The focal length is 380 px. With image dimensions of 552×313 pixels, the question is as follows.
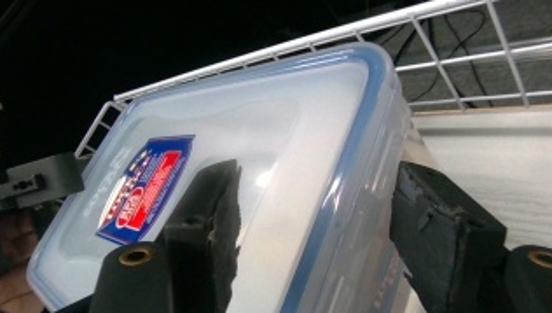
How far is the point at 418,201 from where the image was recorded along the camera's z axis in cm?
8.6

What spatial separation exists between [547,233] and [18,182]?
0.363 m

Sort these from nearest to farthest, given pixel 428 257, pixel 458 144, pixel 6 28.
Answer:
pixel 428 257
pixel 458 144
pixel 6 28

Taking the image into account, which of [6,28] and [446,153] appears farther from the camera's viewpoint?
[6,28]

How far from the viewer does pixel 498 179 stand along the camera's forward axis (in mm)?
330

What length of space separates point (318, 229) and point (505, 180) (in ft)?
0.989

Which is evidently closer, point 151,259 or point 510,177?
point 151,259

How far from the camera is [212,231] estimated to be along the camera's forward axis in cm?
7.4

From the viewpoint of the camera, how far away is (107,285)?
0.195 ft

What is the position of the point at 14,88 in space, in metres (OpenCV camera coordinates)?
(-0.610, -0.159, 0.894)

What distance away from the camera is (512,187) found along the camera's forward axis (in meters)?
0.319

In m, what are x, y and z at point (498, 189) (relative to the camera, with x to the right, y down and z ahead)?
(0.193, 0.029, 0.326)

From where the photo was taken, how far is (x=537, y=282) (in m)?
0.059

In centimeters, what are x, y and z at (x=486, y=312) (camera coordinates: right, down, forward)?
(4.0, 2.9, 7.0)

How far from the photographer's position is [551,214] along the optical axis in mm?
291

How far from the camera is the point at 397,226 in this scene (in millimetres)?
96

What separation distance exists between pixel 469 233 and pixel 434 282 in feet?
0.050

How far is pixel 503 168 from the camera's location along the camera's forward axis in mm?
333

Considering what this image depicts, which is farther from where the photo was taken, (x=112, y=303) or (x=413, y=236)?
(x=413, y=236)

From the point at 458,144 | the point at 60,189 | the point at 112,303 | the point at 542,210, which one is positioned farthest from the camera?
the point at 458,144

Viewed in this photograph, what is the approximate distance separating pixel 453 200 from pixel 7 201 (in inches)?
9.28

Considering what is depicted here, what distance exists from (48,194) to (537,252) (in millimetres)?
230

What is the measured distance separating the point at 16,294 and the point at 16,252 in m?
0.029
